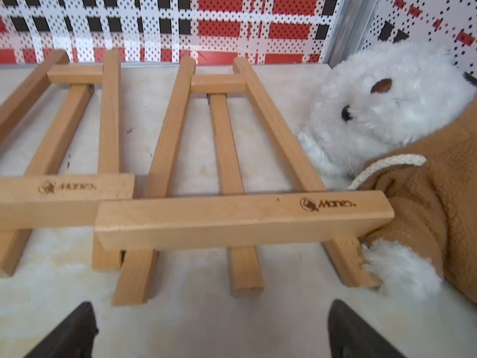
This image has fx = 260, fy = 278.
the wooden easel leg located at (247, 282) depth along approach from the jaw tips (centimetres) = 6.2
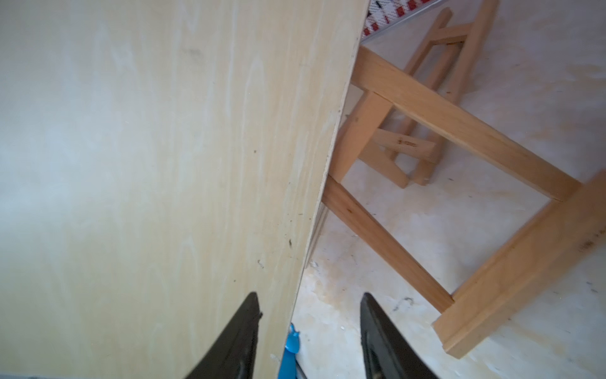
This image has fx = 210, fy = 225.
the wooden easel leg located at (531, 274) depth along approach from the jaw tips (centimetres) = 5.9
